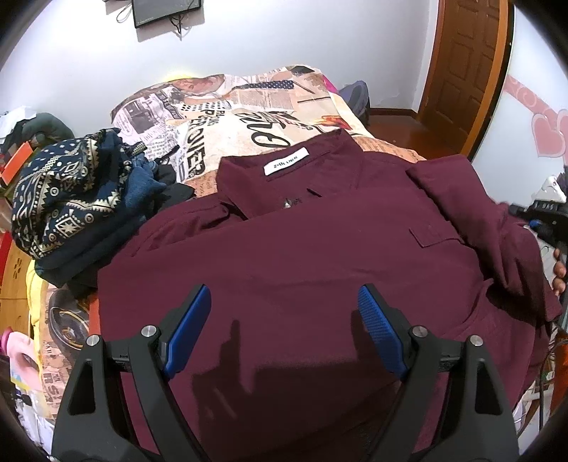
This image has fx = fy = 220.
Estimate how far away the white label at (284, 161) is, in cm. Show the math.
Actual size ≈ 6.3 cm
Edges: (264, 171), (307, 151)
Apparent size = √((307 − 264)² + (171 − 151)²) = 47 px
Distance = focal length × actual size / apparent size = 220 × 6.3 / 47 = 29.5 cm
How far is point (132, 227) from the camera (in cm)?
22.0
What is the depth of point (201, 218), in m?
0.224
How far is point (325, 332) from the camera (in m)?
0.143
